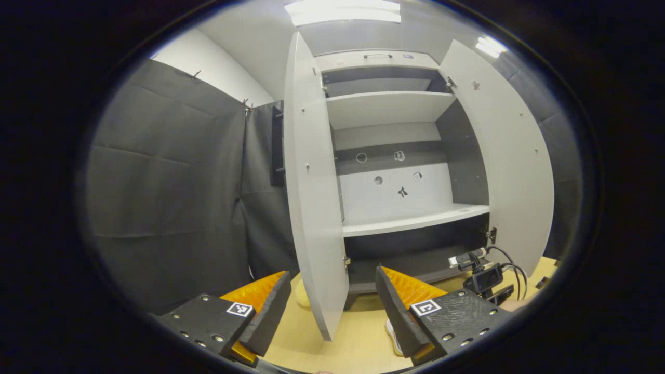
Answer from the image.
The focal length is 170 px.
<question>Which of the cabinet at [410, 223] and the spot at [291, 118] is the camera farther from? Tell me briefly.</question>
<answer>The cabinet at [410, 223], it's more distant.</answer>
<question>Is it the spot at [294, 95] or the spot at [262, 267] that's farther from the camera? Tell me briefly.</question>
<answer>Probably the spot at [262, 267].</answer>
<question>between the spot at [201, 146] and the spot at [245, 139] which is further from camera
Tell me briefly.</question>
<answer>The spot at [245, 139].</answer>
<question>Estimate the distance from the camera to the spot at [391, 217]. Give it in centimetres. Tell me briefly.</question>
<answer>The depth is 72.9 centimeters.</answer>
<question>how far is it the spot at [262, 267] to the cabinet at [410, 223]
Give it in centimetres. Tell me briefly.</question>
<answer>Straight line: 111.1 centimeters.</answer>
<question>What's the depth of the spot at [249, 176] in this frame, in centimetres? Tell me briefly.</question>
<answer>The spot at [249, 176] sits about 109.3 centimeters away.</answer>
